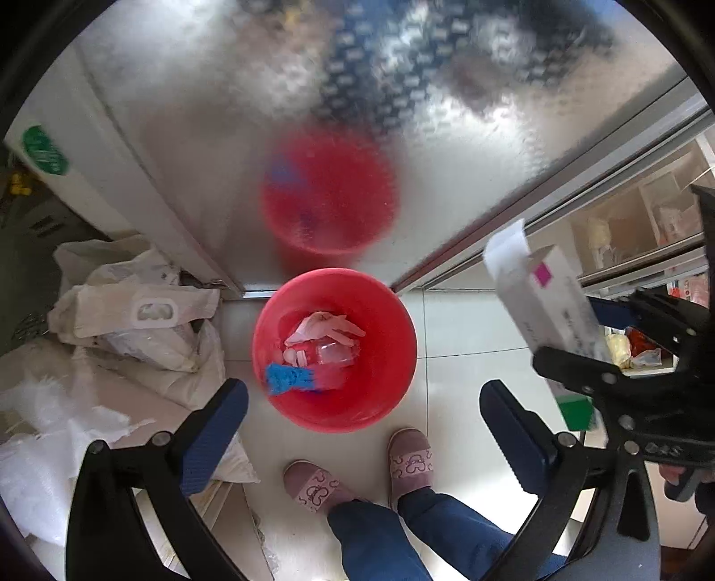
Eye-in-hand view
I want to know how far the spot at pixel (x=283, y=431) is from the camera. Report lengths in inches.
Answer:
The depth is 21.0 inches.
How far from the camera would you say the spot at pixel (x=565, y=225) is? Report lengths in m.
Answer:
Close to 0.244 metres.
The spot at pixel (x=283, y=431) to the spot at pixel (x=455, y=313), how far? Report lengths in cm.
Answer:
Around 50.5 centimetres.
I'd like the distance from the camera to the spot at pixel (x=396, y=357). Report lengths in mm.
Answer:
Roughly 430 millimetres from the viewpoint.
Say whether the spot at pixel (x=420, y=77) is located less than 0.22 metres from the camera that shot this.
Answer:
yes
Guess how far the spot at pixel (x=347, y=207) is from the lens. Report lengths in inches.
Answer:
9.3 inches or so.
